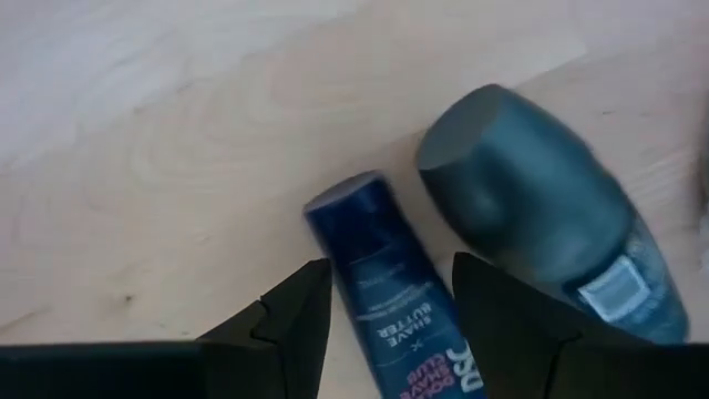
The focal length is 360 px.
Prompt: How much distance separates the camera from the point at column 285, row 226?
Response: 127mm

Prompt: Tell me the distance from the viewpoint to the navy bottle seen at column 382, row 282.
Response: 111mm

Prompt: Order the point at column 390, row 220 and the point at column 483, row 143 by distance to the camera: which is closest?
Response: The point at column 483, row 143

Prompt: Depth to the point at column 93, row 23, please.
Response: 117mm

Prompt: Depth of the point at column 42, row 270 from the viewer?
Response: 125mm

Prompt: Camera-to-point at column 261, row 134 range?
Response: 123mm

